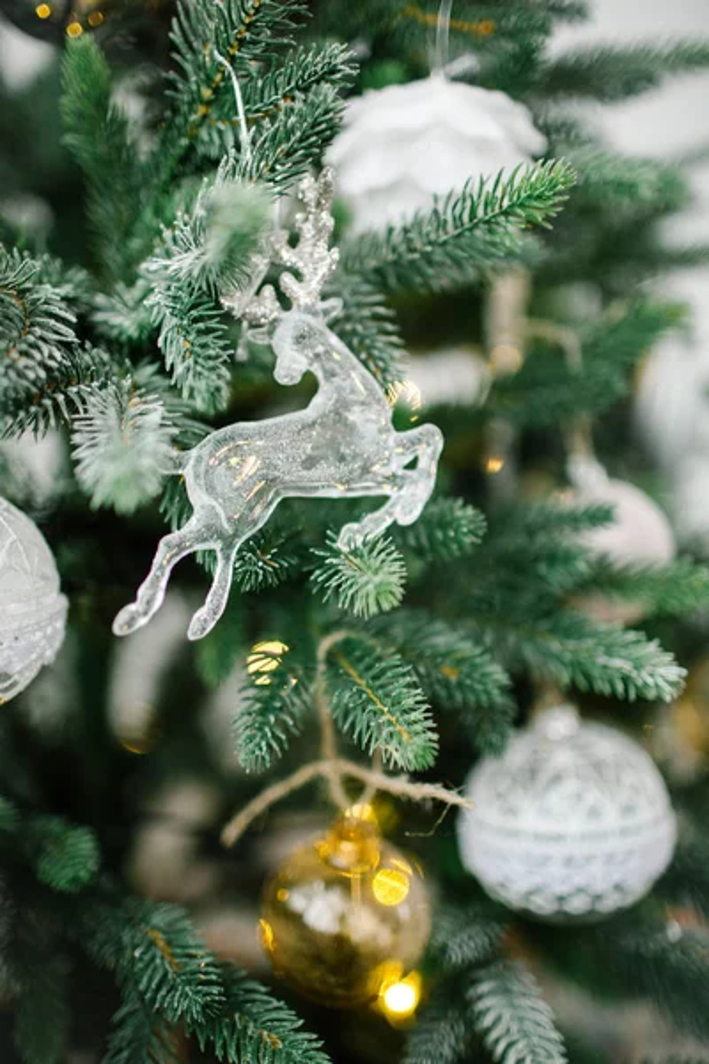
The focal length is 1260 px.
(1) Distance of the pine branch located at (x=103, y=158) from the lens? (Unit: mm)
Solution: 404 mm.
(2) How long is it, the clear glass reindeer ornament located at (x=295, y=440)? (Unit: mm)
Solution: 134 mm.
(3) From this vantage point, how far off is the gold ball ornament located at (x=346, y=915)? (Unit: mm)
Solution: 422 mm.
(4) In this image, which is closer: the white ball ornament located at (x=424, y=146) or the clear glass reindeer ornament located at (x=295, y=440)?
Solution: The clear glass reindeer ornament.
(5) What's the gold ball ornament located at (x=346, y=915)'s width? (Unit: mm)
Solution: 57 mm.
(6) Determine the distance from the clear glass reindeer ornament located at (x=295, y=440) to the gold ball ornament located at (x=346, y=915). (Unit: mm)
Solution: 170 mm.
